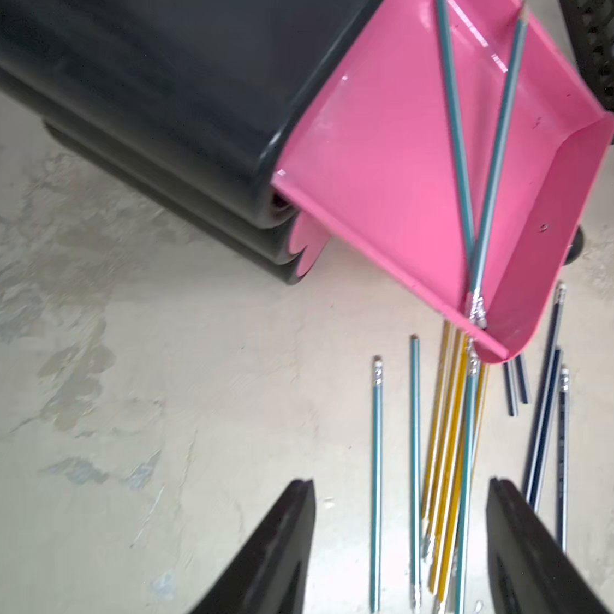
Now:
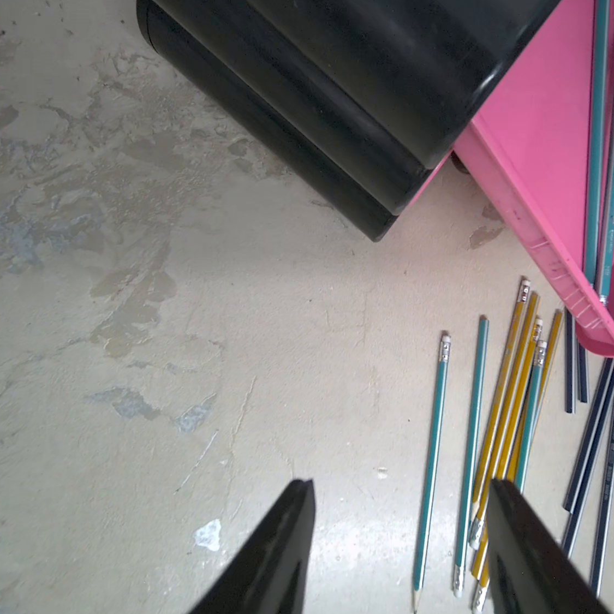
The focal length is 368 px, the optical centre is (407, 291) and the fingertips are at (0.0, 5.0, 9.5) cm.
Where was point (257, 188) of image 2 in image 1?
[182, 252]
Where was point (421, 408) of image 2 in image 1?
[361, 434]
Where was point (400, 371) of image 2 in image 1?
[337, 401]
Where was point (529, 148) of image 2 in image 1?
[381, 185]
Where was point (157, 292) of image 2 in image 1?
[97, 364]
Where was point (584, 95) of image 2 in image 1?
[442, 123]
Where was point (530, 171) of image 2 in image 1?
[386, 206]
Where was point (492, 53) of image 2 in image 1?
[266, 132]
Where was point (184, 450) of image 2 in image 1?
[134, 507]
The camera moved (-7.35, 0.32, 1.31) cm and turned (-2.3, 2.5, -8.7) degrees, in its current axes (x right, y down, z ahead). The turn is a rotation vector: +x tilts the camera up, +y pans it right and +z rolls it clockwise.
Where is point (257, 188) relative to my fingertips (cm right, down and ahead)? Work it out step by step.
Same point in image 1: (182, 252)
Lens distortion: small
Without the rotation = (182, 252) rotated by (2.3, -2.5, 8.7) degrees = (168, 200)
Parallax in x = 168 - 257 = -89 px
Pixels from centre = 168 - 407 = -239 px
Depth = (focal length * move right - pixels from centre * move ahead) / parallax = (368 * (-7.35) - (-239) * 1.31) / (-89) = (-2704.8 - (-313.09)) / (-89) = -2391.71 / (-89) = 26.9 cm
Right of the camera: about -10.9 cm
Down from the camera: about -7.1 cm
Offset = (right, down, depth) - fingertips = (-10.9, -7.1, 26.9) - (0.0, 5.0, 9.5) = (-10.9, -12.1, 17.4) cm
Is that point where the fingertips would close? no
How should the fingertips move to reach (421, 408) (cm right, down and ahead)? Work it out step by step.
Same point in image 1: (361, 434)
Lens distortion: small
Without the rotation = (361, 434) rotated by (2.3, -2.5, 8.7) degrees = (326, 409)
Parallax in x = 326 - 421 = -95 px
Pixels from centre = 326 - 407 = -81 px
Depth = (focal length * move right - pixels from centre * move ahead) / parallax = (368 * (-7.35) - (-81) * 1.31) / (-95) = (-2704.8 - (-106.11)) / (-95) = -2598.69 / (-95) = 27.4 cm
Right of the camera: about 1.1 cm
Down from the camera: about 8.2 cm
Offset = (right, down, depth) - fingertips = (1.1, 8.2, 27.4) - (0.0, 5.0, 9.5) = (1.1, 3.2, 17.9) cm
Is that point where the fingertips would close? no
